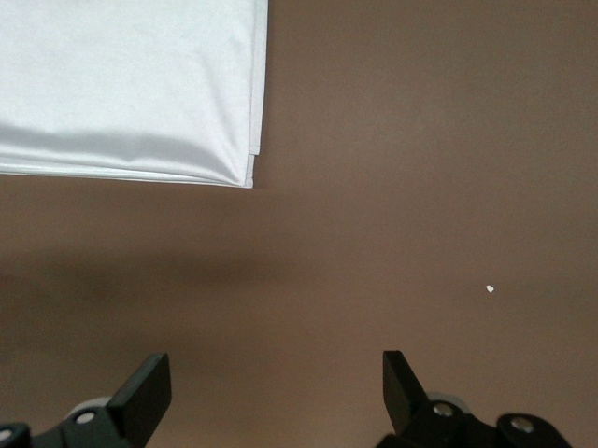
In the camera picture, the vertical way to aim at the shiny white cloth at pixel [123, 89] is up.
Looking down the gripper's axis, the fingertips are behind the shiny white cloth by 25.5cm.
The sideways correction needed to align the end effector with the shiny white cloth is 18.2cm to the left.
